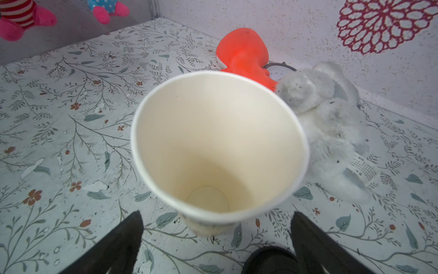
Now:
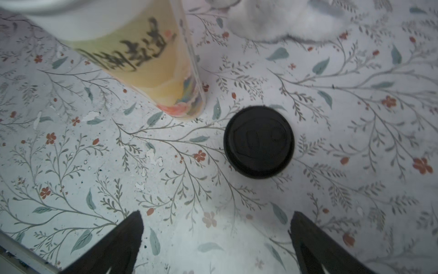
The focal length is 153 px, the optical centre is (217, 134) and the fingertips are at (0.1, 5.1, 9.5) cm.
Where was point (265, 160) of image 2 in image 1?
out of view
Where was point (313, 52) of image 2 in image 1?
[334, 204]
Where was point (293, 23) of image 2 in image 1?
[326, 180]
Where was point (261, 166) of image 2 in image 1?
out of view
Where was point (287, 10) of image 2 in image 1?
[324, 170]
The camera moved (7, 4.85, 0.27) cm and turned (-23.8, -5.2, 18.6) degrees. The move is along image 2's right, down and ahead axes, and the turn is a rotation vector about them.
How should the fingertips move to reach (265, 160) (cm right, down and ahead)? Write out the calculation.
Same point in image 1: out of view, so can't triangulate
Depth by eye ≈ 18.0 cm
Right of the camera ≈ 5.7 cm
Down from the camera ≈ 2.9 cm
Offset = (right, down, depth) - fingertips = (5.7, 2.9, 18.0) - (0.1, 5.1, 9.5) = (5.6, -2.2, 8.5) cm
Between the fingers? no
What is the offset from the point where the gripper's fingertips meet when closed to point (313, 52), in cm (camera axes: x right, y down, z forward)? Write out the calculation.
Same point in image 1: (334, 204)
Lens distortion: small
With the camera's turn undone = (334, 204) rotated by (23.8, 5.2, -18.6) degrees = (358, 97)
Disparity in x = 358 - 313 = 45 px
Pixels from centre = 358 - 217 = 141 px
Depth = (focal length · move right - pixels from centre · move ahead) / disparity = (153 · 7 - 141 · 0.27) / 45 = (1071 - 38.07) / 45 = 1032.93 / 45 = 23.0 cm
Right of the camera ≈ 14.5 cm
Down from the camera ≈ -11.4 cm
Offset = (right, down, depth) - fingertips = (14.5, -11.4, 23.0) - (0.1, 5.1, 9.5) = (14.4, -16.5, 13.5) cm
Between the fingers? no
